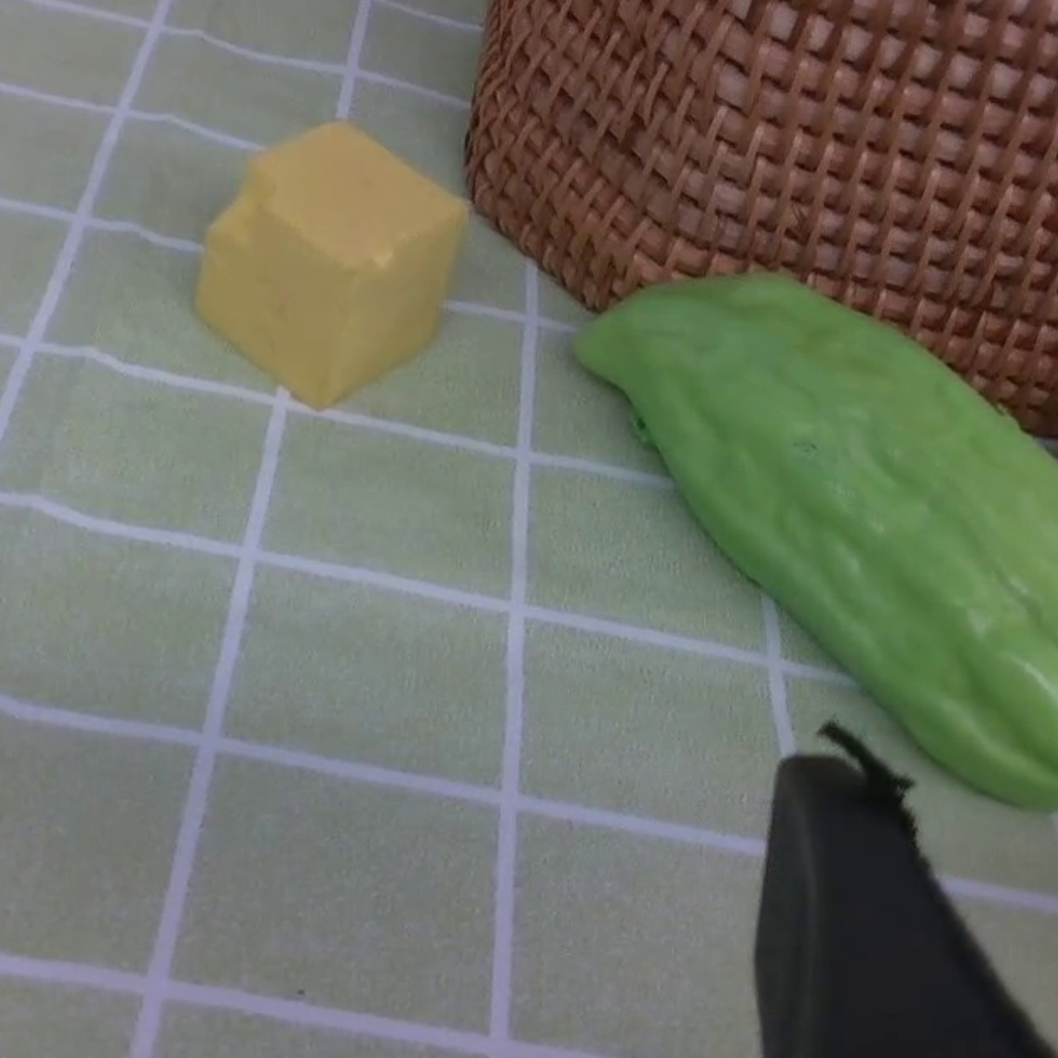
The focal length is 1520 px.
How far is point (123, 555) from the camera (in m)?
0.26
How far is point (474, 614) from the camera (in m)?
0.27
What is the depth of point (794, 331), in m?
0.28
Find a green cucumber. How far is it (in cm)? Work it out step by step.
Position in the image: (903, 545)
Endpoints: (800, 624), (1004, 414)
Size in pixels = √((1004 - 800)² + (624 - 414)²) = 293 px
Real size ≈ 5.1 cm
Depth = focal length × real size / size in pixels = 1520 × 5.1 / 293 = 26.5 cm
